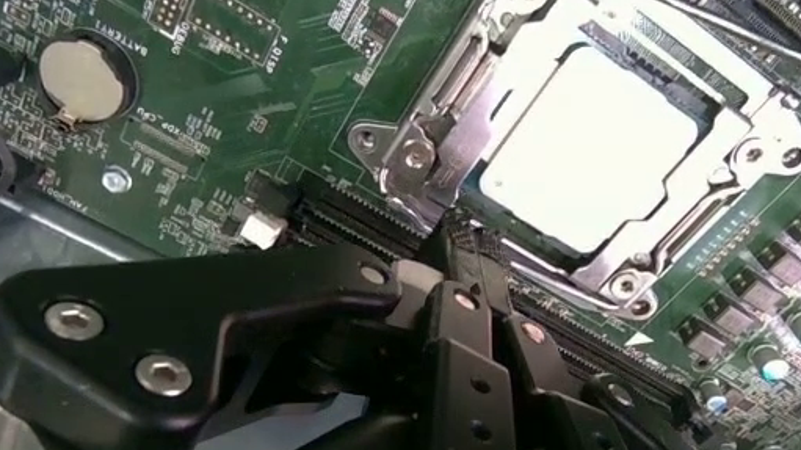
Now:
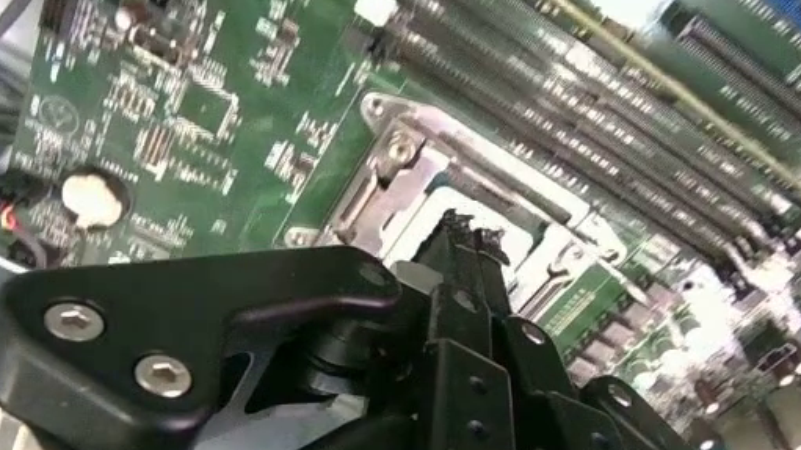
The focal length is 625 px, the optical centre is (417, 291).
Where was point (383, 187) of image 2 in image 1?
[497, 52]
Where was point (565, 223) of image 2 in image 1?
[739, 108]
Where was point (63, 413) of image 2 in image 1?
on the gripper
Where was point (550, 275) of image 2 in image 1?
[711, 187]
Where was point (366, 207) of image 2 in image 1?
[470, 83]
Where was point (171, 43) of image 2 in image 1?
out of view
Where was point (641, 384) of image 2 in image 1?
out of view
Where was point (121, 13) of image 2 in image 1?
out of view
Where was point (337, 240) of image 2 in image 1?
[425, 137]
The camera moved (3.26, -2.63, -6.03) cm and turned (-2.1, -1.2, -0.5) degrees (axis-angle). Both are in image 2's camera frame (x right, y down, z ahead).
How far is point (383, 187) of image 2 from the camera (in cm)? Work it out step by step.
In image 1: (497, 52)
Lens distortion: small
Corrected for the turn = (497, 52) rotated by (2.1, 1.2, 0.5) degrees = (514, 25)
Shift in y = 25 - 187 = -162 px
Pixels from centre = 25 - 291 = -266 px
Depth = (focal length × move down - pixels from centre × move ahead) / shift = (625 × (-2.63) - (-266) × (-6.03)) / (-162) = (-1643.75 - 1603.98) / (-162) = -3247.73 / (-162) = 20.0 cm
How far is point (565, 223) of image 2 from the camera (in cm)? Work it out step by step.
In image 1: (739, 108)
Lens distortion: small
Corrected for the turn = (739, 108) rotated by (2.1, 1.2, 0.5) degrees = (761, 84)
Shift in x = 761 - 565 = 196 px
Pixels from centre = 761 - 417 = 344 px
Depth = (focal length × move right - pixels from centre × move ahead) / shift = (625 × 3.26 - 344 × (-6.03)) / 196 = (2037.5 - (-2074.32)) / 196 = 4111.82 / 196 = 21.0 cm
